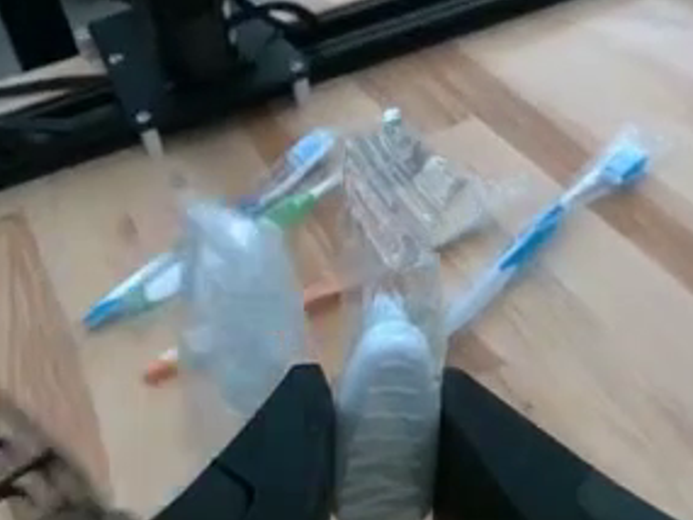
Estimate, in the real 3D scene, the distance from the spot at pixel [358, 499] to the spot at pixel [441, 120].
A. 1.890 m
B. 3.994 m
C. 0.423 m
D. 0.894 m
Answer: C
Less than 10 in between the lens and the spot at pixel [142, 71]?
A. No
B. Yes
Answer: A
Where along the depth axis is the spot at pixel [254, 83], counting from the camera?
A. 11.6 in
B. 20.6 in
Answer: B
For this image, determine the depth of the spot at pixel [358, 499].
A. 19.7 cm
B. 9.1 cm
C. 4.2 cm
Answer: B
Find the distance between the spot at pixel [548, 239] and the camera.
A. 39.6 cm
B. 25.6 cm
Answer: A
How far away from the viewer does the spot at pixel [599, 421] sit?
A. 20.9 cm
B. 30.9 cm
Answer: B
